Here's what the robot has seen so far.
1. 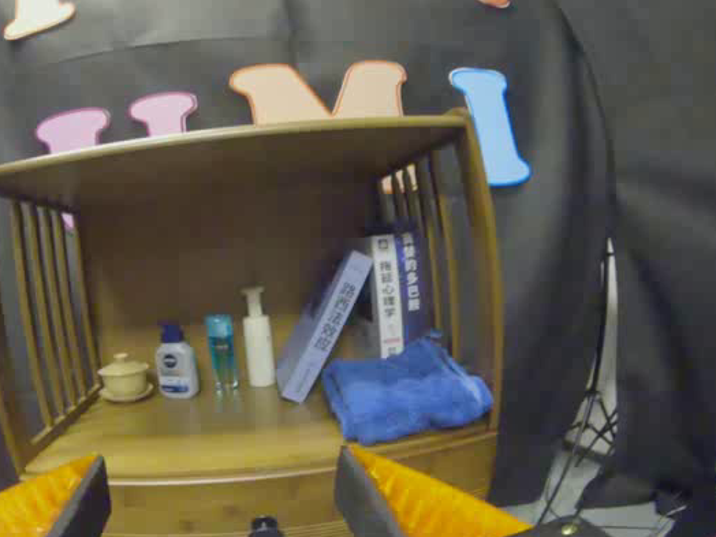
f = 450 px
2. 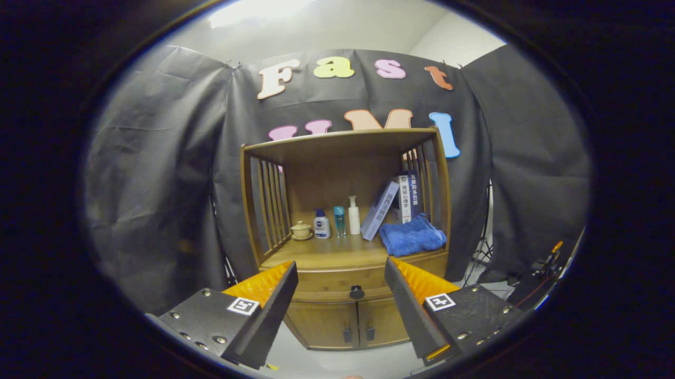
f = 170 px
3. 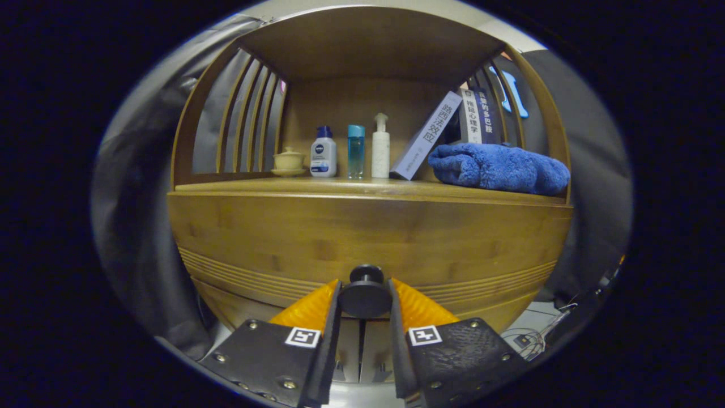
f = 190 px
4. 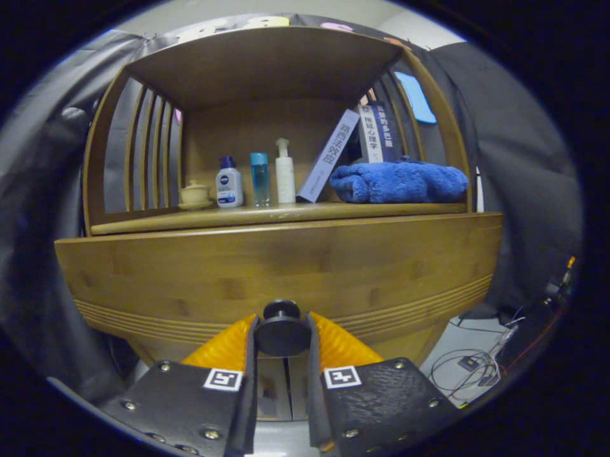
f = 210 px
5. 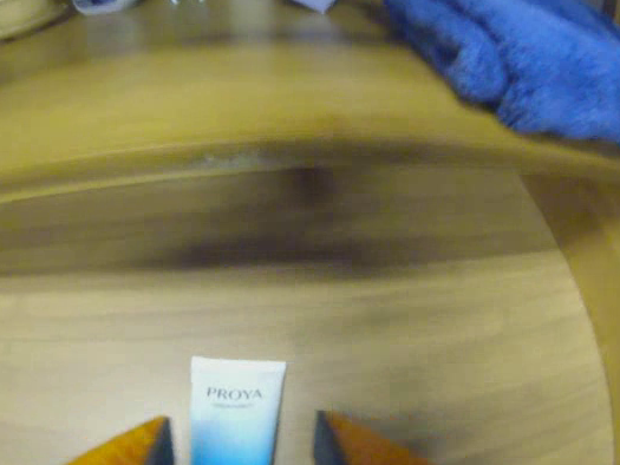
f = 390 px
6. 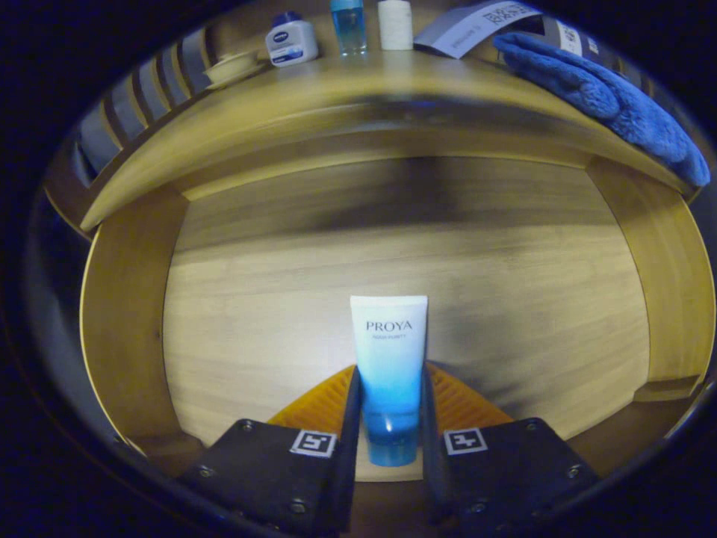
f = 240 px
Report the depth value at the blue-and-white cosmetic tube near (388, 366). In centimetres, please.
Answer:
12.1
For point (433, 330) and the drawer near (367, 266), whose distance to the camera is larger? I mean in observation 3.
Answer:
drawer near (367, 266)
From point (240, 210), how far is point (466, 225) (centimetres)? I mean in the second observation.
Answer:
123.9
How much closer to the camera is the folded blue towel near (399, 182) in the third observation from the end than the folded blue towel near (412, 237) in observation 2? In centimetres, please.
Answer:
21.0
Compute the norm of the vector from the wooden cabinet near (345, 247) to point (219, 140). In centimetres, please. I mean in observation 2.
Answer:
82.2
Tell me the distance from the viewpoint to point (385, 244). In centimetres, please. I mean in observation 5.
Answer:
27.6
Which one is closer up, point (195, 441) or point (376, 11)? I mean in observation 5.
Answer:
point (195, 441)
